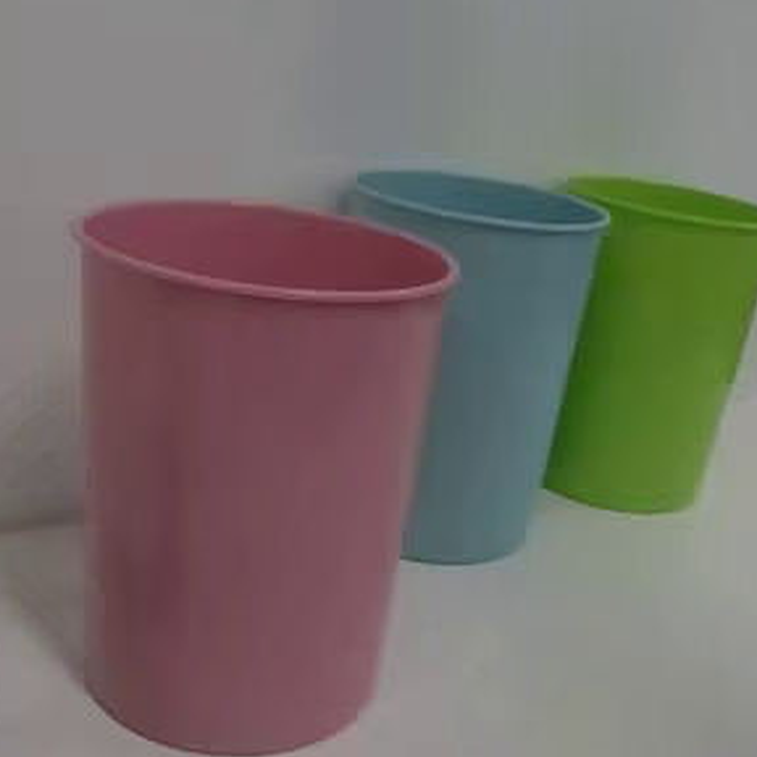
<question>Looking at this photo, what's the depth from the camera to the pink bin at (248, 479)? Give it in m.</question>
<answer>~0.420 metres</answer>
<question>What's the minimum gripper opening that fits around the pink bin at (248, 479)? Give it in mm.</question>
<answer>~143 millimetres</answer>
